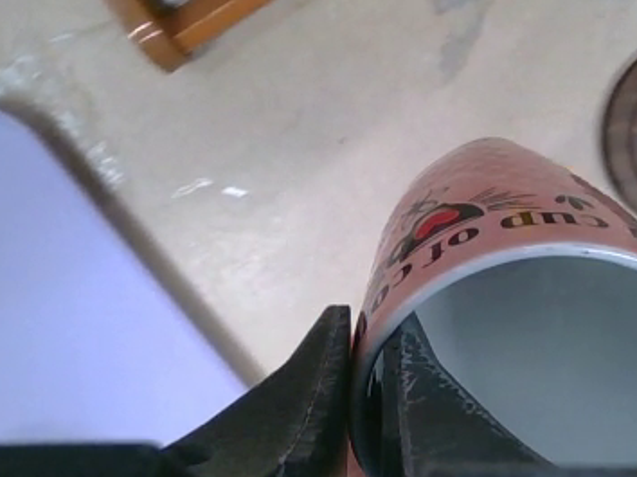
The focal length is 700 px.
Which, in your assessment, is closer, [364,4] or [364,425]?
[364,425]

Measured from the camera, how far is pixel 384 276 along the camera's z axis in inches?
5.34

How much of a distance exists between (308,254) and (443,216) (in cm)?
19.0

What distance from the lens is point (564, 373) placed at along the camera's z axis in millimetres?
158

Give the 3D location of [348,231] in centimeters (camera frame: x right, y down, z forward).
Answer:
(1.4, -0.3, 32.0)

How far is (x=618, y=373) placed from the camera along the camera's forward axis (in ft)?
0.472

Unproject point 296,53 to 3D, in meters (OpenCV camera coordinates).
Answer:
(-0.009, -0.081, 0.307)

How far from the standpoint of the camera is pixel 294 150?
0.315m

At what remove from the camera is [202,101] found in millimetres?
315

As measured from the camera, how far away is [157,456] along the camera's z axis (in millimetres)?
37

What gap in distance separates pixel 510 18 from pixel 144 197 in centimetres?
18.1

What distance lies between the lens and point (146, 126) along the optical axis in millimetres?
319

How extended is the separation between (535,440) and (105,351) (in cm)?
23.5

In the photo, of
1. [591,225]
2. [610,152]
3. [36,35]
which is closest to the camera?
[591,225]

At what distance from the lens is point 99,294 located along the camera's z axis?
0.333m

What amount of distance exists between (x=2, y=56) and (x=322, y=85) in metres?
0.140

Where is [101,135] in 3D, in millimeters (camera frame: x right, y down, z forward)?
(-95, -46, 322)

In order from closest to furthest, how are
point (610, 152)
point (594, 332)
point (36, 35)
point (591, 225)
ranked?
point (591, 225), point (594, 332), point (610, 152), point (36, 35)

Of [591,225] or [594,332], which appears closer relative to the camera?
[591,225]

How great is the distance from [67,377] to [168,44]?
164 millimetres

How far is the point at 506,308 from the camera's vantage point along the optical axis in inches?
7.10

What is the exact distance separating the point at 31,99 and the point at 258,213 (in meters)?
0.111
